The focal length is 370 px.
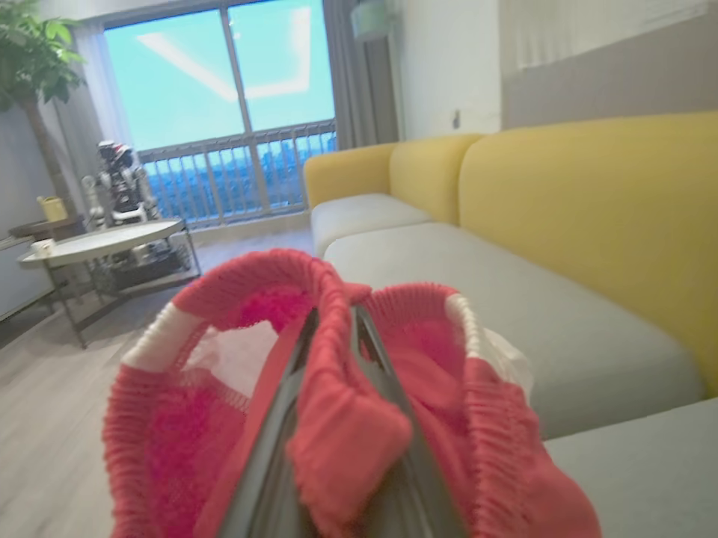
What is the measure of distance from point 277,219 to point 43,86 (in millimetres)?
2049

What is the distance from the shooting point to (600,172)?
0.807 meters

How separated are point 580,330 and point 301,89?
3384 millimetres

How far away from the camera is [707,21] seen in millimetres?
801

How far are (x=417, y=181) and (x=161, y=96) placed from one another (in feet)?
9.003

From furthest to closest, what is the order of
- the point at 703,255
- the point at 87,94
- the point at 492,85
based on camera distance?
the point at 87,94 > the point at 492,85 > the point at 703,255

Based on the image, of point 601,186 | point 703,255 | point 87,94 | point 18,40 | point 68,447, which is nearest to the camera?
point 703,255

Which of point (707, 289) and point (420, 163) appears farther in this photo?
point (420, 163)

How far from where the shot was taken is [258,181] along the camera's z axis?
3556mm

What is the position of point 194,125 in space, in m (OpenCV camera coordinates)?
(-1.578, -1.386, 3.365)

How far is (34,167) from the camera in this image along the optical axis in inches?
98.26

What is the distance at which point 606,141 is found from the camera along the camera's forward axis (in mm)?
803

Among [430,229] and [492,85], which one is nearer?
[430,229]

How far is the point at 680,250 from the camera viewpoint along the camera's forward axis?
65.3 cm

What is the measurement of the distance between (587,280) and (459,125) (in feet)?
4.974

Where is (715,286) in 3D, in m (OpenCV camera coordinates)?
(0.572, 0.028, 0.603)

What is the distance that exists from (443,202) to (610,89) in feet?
2.407

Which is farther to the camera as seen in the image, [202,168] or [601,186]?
[202,168]

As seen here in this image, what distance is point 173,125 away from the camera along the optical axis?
334.3 cm

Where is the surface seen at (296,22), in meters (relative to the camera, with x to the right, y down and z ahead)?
(-0.562, -2.230, 3.168)

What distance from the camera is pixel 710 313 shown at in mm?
616

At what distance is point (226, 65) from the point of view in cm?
322.1

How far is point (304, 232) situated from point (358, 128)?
1081mm
